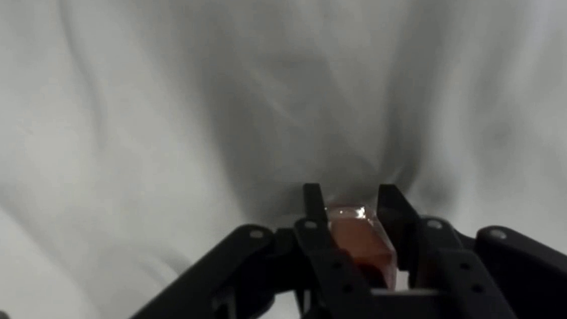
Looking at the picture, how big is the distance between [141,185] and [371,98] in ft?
0.388

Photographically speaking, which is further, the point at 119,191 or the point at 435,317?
the point at 119,191

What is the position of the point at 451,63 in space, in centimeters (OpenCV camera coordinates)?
(7.2, -4.1, 15.8)

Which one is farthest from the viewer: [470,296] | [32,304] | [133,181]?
[32,304]

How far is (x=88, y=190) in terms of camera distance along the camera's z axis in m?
0.185

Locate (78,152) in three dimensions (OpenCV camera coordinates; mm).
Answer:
(-99, -3, 179)

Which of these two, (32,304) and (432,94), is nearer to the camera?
(432,94)

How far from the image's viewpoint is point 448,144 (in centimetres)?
17.0

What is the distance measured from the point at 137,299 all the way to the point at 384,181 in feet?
0.486

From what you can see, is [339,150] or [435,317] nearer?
[435,317]

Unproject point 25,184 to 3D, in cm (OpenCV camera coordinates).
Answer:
(-12.9, 1.2, 18.6)

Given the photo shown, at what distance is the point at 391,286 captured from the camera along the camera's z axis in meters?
0.136

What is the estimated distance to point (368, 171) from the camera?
0.576 feet

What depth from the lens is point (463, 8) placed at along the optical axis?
0.497ft

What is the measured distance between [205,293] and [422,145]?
0.396ft

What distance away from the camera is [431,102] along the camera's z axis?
164mm

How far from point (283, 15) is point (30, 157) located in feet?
0.459

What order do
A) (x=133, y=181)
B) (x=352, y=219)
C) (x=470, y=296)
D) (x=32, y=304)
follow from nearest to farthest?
(x=470, y=296) < (x=352, y=219) < (x=133, y=181) < (x=32, y=304)

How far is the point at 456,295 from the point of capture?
86 millimetres

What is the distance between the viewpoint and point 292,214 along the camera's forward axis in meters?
0.185

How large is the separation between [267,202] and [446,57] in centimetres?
10.4

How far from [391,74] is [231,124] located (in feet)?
0.245

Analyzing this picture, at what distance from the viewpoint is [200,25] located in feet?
0.519
